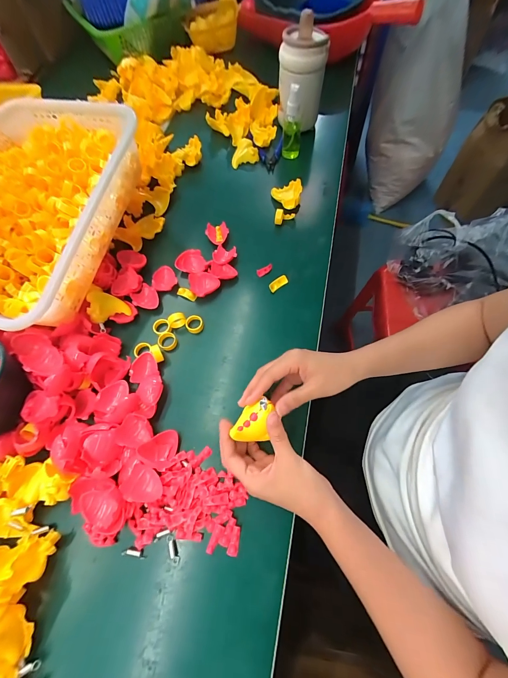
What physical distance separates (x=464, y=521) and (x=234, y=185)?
24.58 inches

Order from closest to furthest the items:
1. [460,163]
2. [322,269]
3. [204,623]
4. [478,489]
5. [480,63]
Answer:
[478,489]
[204,623]
[322,269]
[460,163]
[480,63]

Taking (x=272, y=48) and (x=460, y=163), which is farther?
(x=460, y=163)

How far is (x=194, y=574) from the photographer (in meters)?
0.317

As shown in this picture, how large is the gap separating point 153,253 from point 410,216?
152.3 cm

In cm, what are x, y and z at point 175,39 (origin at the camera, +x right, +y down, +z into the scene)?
(-19.9, -76.4, 74.0)

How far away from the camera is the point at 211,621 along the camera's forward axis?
29.4 centimetres

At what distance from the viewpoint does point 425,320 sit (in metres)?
0.384

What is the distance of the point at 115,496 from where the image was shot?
1.056ft

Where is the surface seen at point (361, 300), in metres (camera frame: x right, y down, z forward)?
(0.386, -0.139, 1.040)

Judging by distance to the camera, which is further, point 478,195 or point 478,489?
point 478,195

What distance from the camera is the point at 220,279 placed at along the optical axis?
0.468 m

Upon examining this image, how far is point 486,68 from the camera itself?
67.94 inches

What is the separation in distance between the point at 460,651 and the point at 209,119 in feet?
2.888

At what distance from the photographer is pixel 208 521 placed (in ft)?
1.105

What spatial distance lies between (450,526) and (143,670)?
32.7 cm

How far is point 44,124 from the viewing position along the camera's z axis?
0.471m

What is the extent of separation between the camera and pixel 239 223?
2.011ft

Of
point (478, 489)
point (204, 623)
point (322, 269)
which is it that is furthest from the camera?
point (322, 269)

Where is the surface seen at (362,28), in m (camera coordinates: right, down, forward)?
(0.244, -0.700, 0.653)

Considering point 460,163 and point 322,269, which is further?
point 460,163

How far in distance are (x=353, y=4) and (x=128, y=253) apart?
2.488 ft

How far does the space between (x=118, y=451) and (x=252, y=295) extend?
11.26 inches
